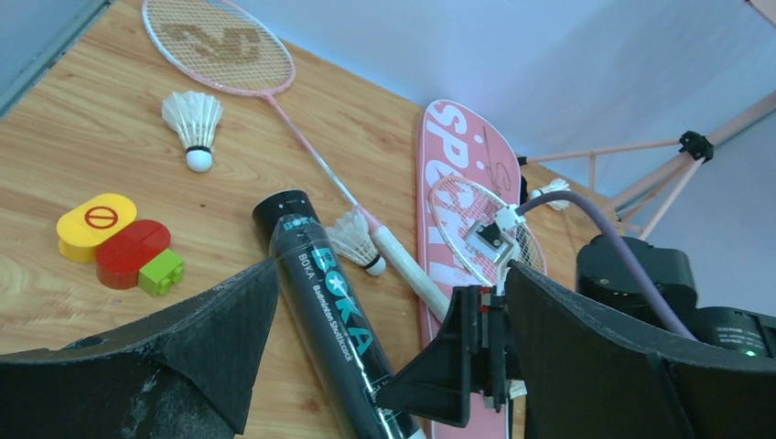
1. What lateral offset do the fingertips have to make up to be aligned with the tube at (354, 370)?
[a] left: 3.6cm
[b] right: 3.6cm
a
2. What's the z-distance of the tube at (354, 370) from the camera?
[a] 35.9cm
[b] 22.2cm
[c] 57.9cm
[d] 93.4cm
a
